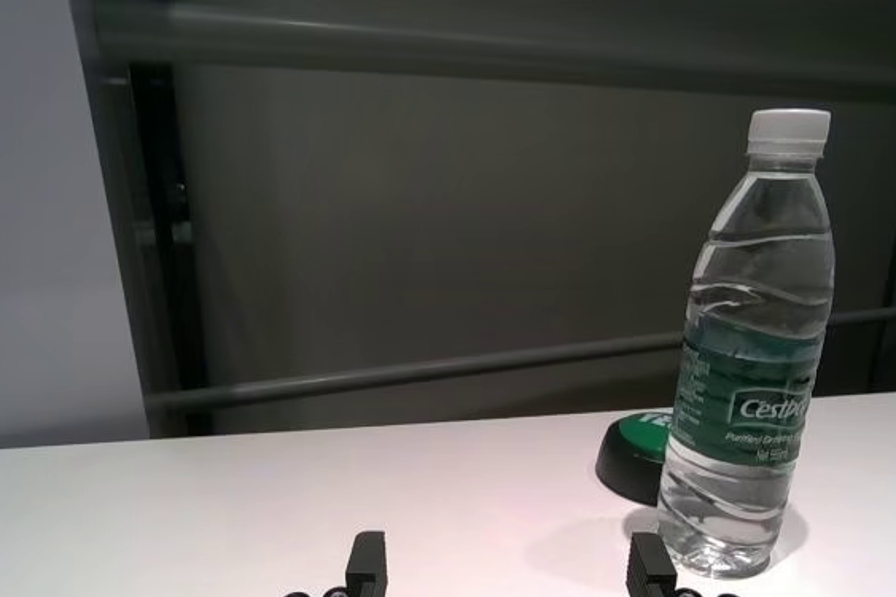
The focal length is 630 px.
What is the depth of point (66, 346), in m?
0.433
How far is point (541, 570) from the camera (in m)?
0.317
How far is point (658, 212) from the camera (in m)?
0.994
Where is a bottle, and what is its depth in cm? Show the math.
Location: (758, 309)
Edge pixels: (705, 573), (798, 110)
Size in the image = √((798 − 705)² + (573 − 110)²) = 472 px
Physical size ≈ 21.6 cm
Distance = focal length × physical size / size in the image = 630 × 21.6 / 472 = 28.8 cm
